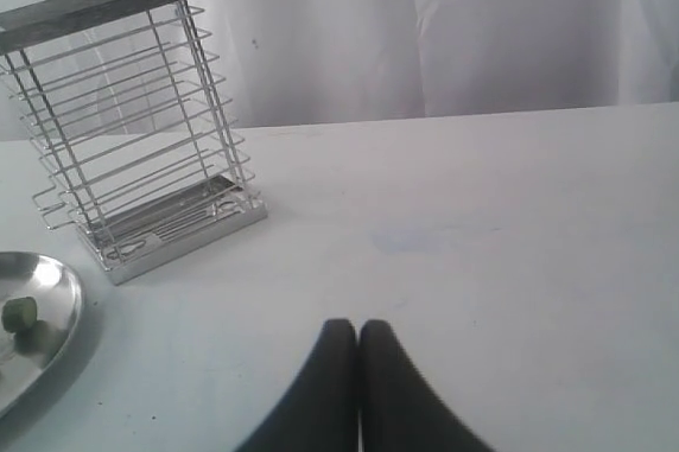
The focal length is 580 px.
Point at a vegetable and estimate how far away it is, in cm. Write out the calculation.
Position in the image: (20, 311)
Edge pixels: (20, 298), (20, 331)
Size in pixels = 331 − 298 = 33 px
True size ≈ 2.4 cm
Depth = focal length × true size / size in pixels = 580 × 2.4 / 33 = 42.2 cm
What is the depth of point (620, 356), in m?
0.338
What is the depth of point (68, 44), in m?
0.787
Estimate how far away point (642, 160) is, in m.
0.541
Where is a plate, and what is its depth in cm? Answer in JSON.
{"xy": [14, 275], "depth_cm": 50.2}
